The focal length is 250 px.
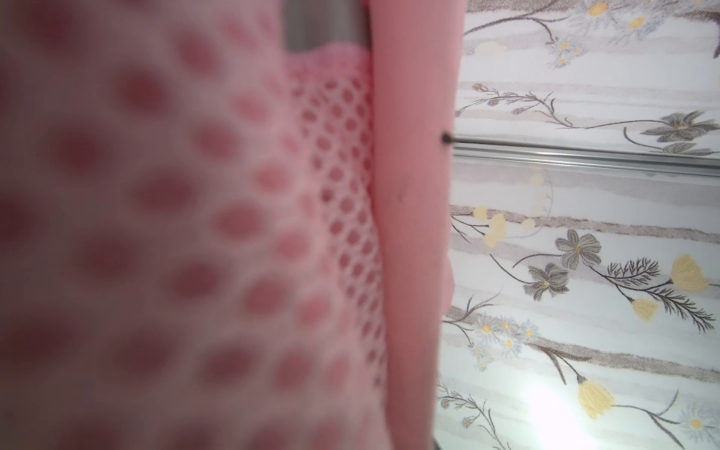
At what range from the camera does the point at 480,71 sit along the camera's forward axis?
45.1 centimetres

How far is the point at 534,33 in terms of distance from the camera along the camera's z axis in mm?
367

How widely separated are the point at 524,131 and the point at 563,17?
301mm

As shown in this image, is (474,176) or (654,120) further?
(474,176)

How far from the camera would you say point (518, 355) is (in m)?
0.630

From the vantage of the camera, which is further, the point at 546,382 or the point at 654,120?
the point at 546,382

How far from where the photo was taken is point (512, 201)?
67.1 centimetres

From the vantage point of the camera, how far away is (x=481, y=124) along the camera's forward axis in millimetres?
616

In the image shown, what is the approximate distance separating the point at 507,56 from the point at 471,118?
0.182 metres

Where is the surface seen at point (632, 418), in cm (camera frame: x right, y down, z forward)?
(60.0, 41.2, 56.3)

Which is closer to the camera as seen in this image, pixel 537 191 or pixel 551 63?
pixel 551 63

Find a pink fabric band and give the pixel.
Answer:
[413, 233]

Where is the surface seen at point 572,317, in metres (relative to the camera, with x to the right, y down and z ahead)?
(0.502, 0.215, 0.611)

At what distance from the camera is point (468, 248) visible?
0.684 metres

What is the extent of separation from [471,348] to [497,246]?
260mm

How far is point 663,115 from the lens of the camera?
1.556 ft

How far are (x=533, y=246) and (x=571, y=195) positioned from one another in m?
0.151

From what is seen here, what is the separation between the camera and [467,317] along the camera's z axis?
66.9 cm
